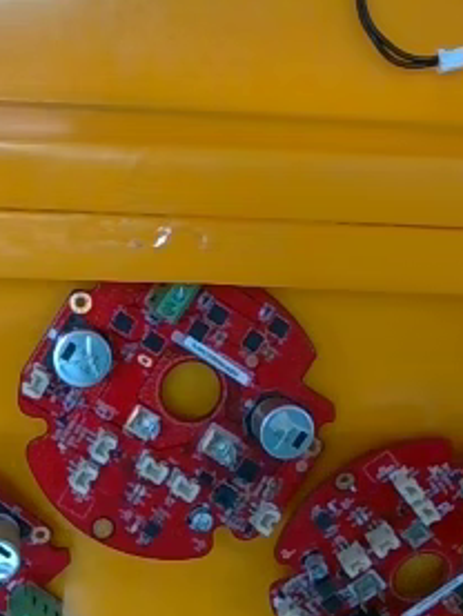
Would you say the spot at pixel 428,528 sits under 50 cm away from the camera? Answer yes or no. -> Yes.
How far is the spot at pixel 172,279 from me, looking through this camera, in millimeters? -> 196 mm.
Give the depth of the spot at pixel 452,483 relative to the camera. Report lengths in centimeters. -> 27.5 cm.
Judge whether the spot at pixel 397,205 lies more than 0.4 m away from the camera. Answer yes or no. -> No.
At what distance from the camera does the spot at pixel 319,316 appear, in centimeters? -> 26.9 cm.
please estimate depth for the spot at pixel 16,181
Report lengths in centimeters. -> 18.7 cm.
